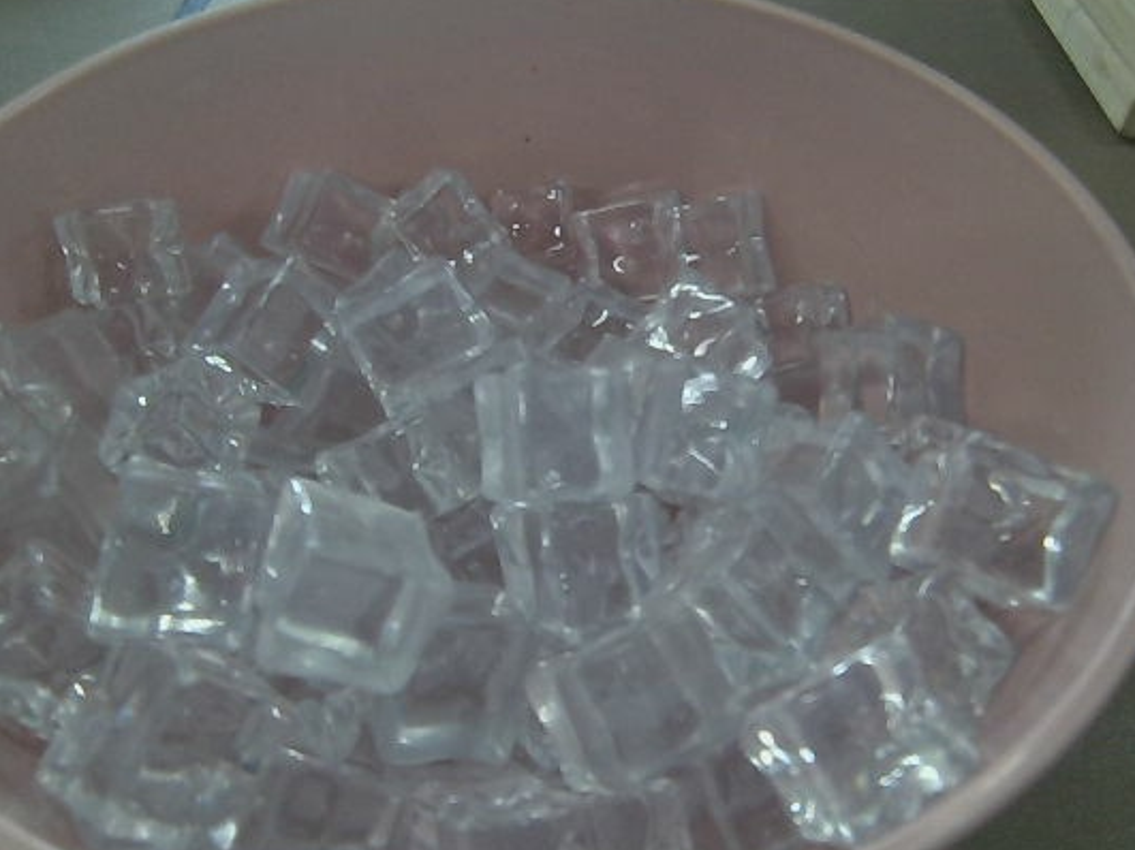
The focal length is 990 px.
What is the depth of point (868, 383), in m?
0.19
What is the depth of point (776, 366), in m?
0.20
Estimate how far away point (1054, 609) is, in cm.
13.3
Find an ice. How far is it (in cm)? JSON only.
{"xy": [351, 594], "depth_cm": 13.6}
